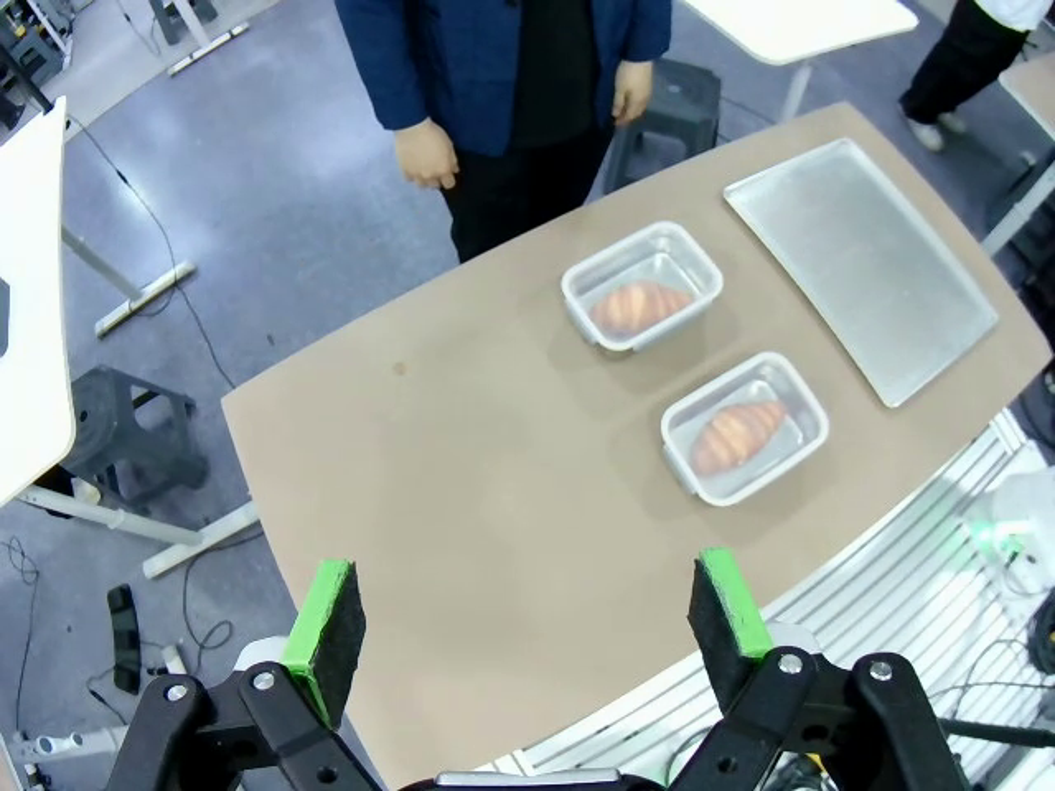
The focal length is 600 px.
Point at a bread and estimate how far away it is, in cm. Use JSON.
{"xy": [742, 429], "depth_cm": 68.7}
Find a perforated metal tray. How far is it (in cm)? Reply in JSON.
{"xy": [874, 267], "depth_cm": 79.1}
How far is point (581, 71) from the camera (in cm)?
73.2
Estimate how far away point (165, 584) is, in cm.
161.1
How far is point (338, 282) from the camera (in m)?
1.890
